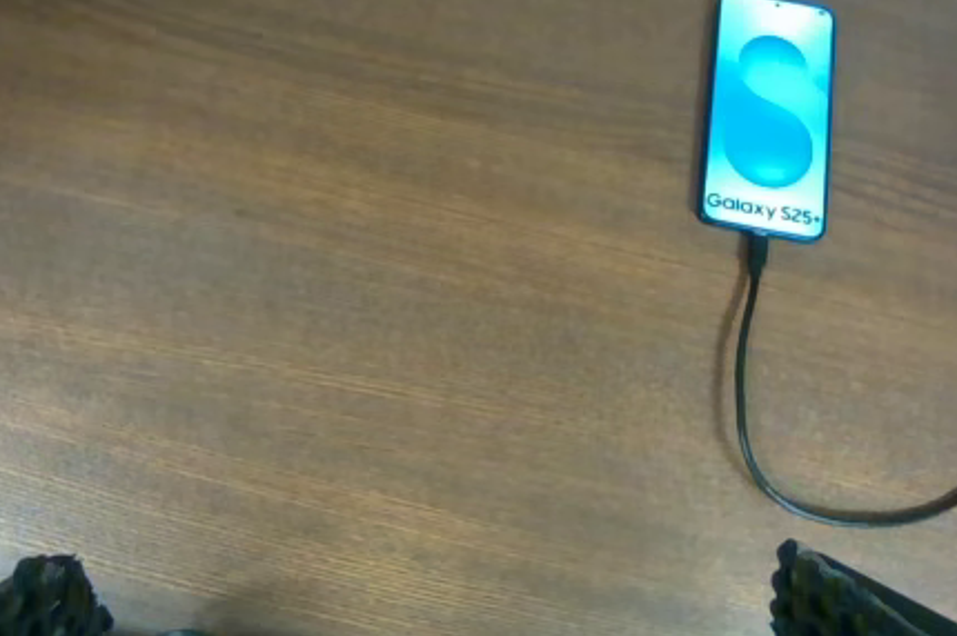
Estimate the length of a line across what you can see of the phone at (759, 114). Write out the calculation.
True size ≈ 7.5 cm
Edges: (710, 110), (831, 122)
Apparent size = √((831 − 710)² + (122 − 110)²) = 122 px
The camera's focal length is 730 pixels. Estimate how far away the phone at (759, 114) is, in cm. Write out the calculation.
Distance from the camera = focal length × true size / apparent size = 730 × 7.5 / 122 = 44.9 cm
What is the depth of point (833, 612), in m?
0.083
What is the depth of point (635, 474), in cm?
38.5
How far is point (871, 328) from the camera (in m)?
0.415
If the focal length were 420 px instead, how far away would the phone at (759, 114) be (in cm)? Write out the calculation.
Distance from the camera = focal length × true size / apparent size = 420 × 7.5 / 122 = 25.8 cm
